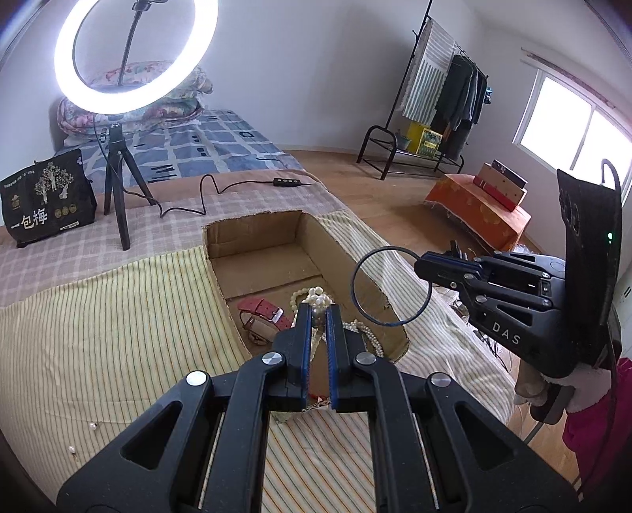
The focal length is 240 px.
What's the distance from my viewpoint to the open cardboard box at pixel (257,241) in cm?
36.7 centimeters

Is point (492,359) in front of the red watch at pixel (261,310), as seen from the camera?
no

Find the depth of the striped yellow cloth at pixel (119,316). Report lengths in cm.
22.3 centimeters

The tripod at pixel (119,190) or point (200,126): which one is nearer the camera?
the tripod at pixel (119,190)

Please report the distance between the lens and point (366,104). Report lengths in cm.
185.1 centimeters

